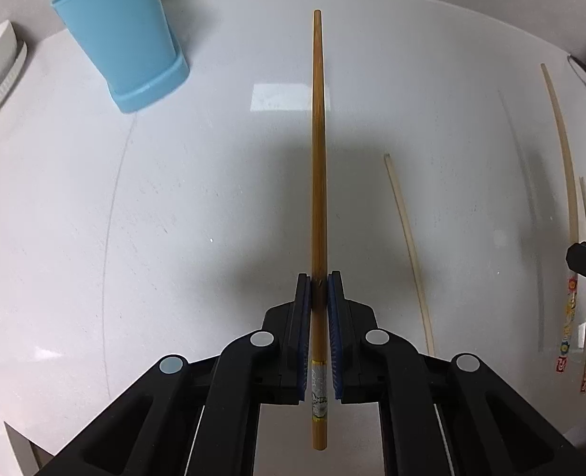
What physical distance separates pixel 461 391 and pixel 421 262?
0.150 metres

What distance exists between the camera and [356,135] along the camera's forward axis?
0.216 m

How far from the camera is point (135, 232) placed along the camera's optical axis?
198 millimetres

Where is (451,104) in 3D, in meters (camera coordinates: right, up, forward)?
(0.150, 0.126, 0.227)

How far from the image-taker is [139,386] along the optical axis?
0.059 metres

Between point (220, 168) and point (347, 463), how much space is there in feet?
0.779

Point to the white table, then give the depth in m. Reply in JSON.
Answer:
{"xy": [177, 212], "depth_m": 0.201}

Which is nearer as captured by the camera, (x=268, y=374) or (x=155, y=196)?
(x=268, y=374)

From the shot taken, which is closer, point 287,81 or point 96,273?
point 96,273

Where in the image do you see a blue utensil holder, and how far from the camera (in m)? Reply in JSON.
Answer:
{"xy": [123, 27], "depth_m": 0.161}

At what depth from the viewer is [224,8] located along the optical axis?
0.258 m

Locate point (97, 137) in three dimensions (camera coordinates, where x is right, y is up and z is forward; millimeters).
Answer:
(-187, 89, 217)

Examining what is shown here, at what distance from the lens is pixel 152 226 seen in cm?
19.9

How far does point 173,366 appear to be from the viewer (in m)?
0.067

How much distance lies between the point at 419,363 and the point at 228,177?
0.180 metres

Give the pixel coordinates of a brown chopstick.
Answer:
(318,150)

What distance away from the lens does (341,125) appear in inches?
8.58

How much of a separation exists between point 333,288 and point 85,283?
0.199 meters

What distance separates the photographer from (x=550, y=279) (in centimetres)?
18.8

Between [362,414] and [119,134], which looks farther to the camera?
[119,134]
